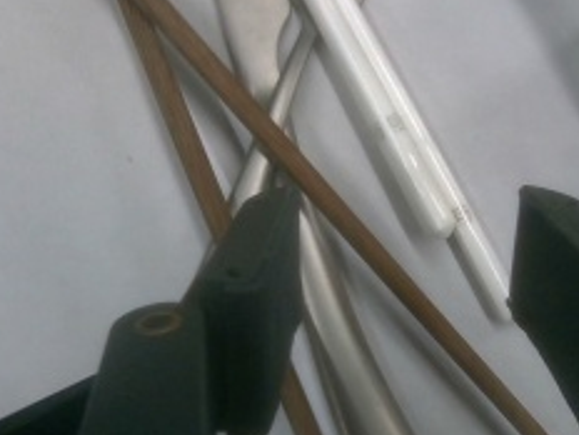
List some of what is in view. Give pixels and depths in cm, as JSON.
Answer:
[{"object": "brown chopstick", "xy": [353, 228], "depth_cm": 14.9}, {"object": "knife handle", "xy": [343, 328], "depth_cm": 14.6}]

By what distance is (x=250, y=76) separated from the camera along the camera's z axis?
15.9 centimetres

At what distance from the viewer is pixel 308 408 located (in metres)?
0.146

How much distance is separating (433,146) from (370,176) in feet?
0.065

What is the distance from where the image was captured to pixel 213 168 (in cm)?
15.8

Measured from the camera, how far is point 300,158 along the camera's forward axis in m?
0.151

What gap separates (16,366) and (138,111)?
7.5 centimetres

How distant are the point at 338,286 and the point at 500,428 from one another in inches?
2.32

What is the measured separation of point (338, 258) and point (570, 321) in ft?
0.262

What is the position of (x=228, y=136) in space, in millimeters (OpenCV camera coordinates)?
(-17, -24, 159)

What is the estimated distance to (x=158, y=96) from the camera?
0.157 m

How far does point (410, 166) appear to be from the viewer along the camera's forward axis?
14.5 cm

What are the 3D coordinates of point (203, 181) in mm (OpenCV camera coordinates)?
(-23, -10, 151)

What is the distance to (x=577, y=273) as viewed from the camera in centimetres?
7.4

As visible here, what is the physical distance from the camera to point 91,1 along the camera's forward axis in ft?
0.546
